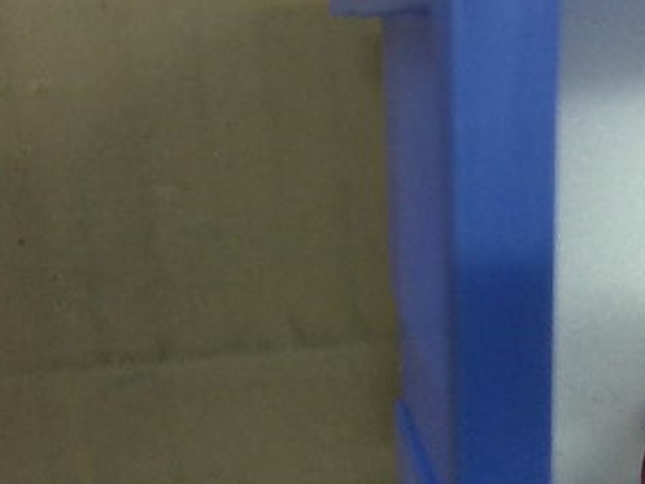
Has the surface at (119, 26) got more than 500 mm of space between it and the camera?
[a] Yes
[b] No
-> b
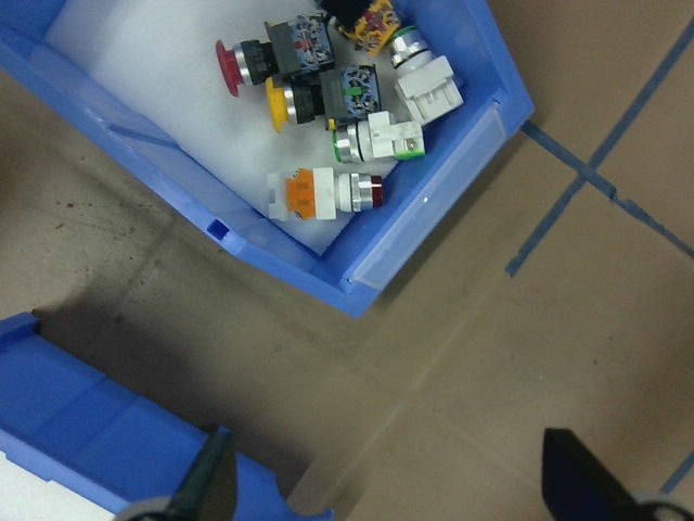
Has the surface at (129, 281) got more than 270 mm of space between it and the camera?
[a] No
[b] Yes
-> b
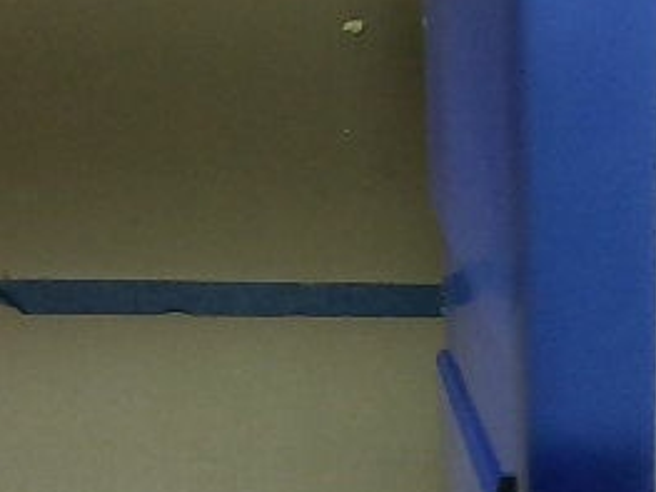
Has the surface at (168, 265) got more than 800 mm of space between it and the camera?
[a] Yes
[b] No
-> b
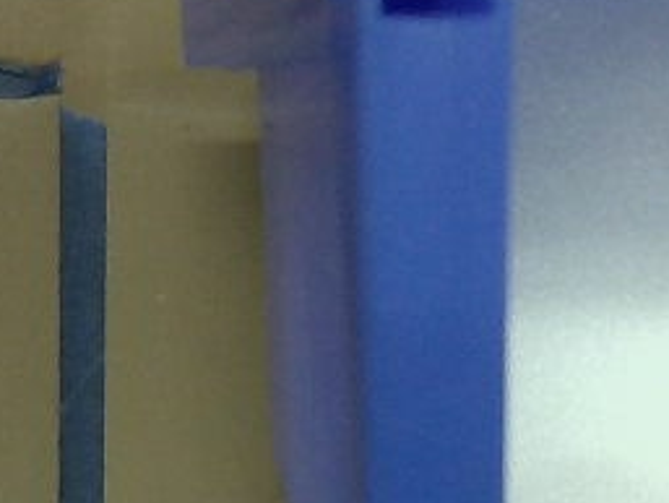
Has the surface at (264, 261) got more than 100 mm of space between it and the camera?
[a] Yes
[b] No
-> a
